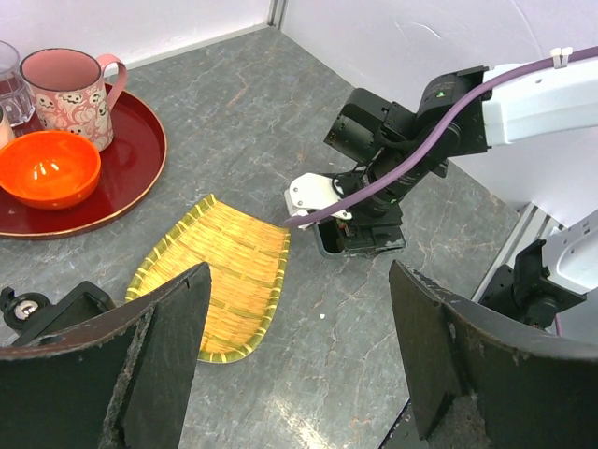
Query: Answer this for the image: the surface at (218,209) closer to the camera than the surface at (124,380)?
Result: No
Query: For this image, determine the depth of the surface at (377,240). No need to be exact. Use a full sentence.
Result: Along the camera's viewing axis, the surface at (377,240) is 479mm out.
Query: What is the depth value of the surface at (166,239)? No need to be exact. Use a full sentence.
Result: Seen from the camera, the surface at (166,239) lies at a depth of 457mm.
